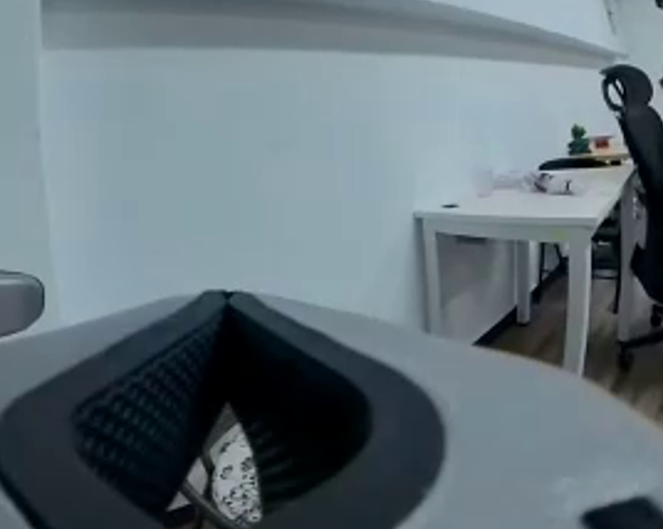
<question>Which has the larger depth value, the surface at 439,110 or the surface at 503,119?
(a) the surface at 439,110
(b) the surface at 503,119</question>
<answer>(b)</answer>
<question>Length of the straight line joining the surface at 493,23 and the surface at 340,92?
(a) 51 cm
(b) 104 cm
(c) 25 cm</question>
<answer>(b)</answer>
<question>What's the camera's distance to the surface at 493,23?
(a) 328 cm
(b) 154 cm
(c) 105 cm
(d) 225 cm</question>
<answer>(b)</answer>
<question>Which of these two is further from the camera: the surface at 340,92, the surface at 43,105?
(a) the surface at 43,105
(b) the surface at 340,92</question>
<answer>(b)</answer>
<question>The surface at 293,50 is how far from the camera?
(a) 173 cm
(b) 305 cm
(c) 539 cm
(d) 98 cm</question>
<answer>(d)</answer>
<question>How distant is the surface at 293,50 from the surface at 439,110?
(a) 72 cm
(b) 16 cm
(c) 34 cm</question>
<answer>(a)</answer>
